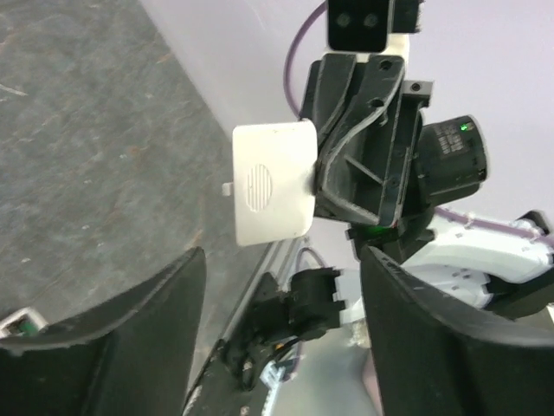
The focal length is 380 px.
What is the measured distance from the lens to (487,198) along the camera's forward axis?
2.316 ft

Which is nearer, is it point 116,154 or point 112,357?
point 112,357

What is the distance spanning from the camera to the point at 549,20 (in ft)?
1.848

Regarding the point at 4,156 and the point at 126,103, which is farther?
the point at 126,103

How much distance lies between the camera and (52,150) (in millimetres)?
411

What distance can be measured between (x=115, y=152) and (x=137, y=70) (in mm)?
178

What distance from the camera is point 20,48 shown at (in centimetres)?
42.8

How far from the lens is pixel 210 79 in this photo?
74.7 cm

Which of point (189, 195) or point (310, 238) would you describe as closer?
point (189, 195)

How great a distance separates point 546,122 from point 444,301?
702mm

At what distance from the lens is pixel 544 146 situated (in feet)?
2.113

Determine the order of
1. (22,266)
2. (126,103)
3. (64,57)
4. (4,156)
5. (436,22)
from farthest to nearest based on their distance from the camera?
(436,22) > (126,103) > (64,57) > (4,156) > (22,266)

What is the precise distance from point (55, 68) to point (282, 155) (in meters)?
0.444

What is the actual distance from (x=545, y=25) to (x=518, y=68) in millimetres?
67

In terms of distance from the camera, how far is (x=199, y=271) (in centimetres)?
13.7

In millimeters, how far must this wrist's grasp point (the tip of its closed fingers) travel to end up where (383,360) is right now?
55

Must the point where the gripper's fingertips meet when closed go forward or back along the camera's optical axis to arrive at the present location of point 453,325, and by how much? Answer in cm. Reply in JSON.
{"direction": "back", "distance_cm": 7.7}

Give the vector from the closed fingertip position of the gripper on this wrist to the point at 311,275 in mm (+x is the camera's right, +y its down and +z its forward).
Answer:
(45, 73, 365)

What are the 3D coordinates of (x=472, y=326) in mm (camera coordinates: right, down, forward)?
(38, 23, 72)

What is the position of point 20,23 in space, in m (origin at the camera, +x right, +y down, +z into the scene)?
(-0.301, -0.215, 0.442)

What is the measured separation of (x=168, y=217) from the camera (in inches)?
20.36

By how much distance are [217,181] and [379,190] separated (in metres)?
0.470

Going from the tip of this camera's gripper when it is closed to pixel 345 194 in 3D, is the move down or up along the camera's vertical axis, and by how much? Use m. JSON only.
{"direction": "up", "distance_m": 0.026}

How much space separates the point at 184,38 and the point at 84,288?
0.535 metres

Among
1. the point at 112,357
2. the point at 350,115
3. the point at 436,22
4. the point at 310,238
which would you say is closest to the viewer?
the point at 112,357

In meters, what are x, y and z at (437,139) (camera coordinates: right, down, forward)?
(0.123, -0.052, 0.283)

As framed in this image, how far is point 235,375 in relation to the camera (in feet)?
1.628
